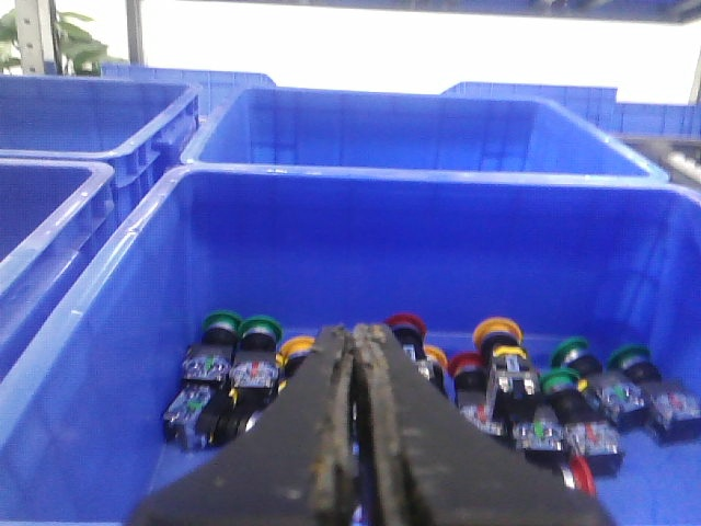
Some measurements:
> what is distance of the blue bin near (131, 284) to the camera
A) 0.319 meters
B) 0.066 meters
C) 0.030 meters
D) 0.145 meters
A) 0.319 meters
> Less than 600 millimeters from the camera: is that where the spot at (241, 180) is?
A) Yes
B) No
A) Yes
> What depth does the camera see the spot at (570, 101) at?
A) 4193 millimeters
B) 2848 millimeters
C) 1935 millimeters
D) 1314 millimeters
D) 1314 millimeters
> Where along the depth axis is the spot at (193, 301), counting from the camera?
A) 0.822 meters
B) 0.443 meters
B) 0.443 meters
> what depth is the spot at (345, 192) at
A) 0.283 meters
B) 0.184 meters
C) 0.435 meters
C) 0.435 meters
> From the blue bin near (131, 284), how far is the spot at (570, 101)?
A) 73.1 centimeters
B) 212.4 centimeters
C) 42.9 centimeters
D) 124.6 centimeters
D) 124.6 centimeters
